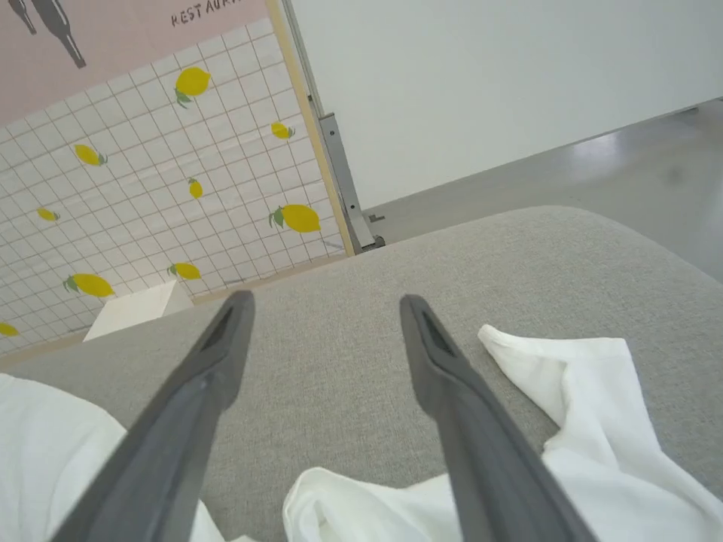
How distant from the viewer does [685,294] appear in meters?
0.30

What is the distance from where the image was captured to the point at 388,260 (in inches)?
16.43

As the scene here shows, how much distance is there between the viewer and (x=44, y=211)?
2.504ft

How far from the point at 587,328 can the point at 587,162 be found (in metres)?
1.04

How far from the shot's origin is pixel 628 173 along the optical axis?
1.05 m

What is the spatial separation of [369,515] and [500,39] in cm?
104.0

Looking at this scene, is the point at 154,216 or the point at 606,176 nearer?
the point at 154,216

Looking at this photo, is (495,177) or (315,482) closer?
(315,482)

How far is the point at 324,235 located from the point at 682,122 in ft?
3.64

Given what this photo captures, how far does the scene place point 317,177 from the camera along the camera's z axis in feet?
2.75

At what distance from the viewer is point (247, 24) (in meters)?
0.65

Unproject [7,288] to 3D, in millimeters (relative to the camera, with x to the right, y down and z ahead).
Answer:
(-932, 48, 854)

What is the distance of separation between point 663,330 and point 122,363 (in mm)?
472

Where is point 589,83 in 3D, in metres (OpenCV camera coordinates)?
(0.586, -0.486, 1.017)

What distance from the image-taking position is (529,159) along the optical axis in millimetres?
1205

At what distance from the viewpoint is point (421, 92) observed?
37.48 inches

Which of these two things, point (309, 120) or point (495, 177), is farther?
point (495, 177)
